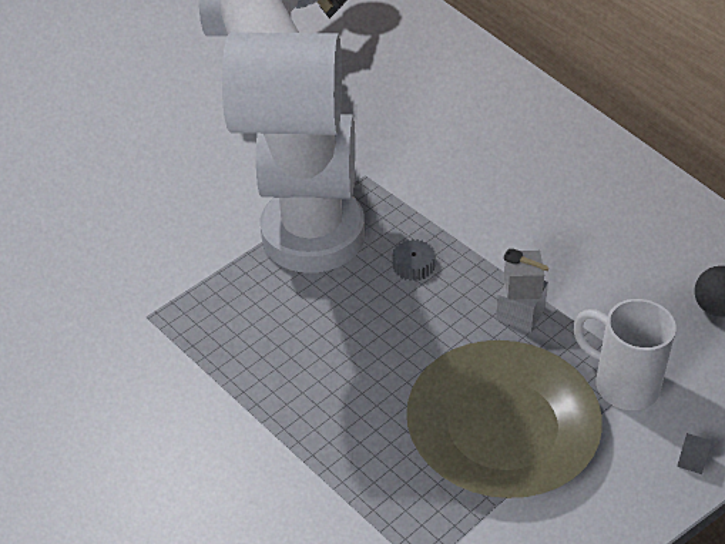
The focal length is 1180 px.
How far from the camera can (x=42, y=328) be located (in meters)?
1.34

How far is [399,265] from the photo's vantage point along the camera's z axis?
1.37 m

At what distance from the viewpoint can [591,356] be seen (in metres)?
1.26

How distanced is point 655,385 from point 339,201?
0.41 m

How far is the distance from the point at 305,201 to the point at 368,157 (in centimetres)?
21.8

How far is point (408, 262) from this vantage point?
4.482 feet

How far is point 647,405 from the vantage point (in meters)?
1.24

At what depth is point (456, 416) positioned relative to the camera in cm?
123.3

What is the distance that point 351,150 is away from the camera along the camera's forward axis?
4.289 ft

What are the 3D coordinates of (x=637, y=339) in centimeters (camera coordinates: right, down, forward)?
(29.1, 7.1, 125.3)

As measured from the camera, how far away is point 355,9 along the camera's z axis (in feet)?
5.77

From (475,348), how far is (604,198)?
30.9cm

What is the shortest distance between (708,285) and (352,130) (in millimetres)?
427

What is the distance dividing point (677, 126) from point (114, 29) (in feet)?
2.72

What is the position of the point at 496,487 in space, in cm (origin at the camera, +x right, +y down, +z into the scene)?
(13.1, 21.0, 115.9)

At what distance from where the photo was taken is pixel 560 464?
3.869 feet

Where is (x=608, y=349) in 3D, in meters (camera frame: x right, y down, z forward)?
(0.249, 0.078, 1.199)

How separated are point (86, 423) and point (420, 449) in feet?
1.16
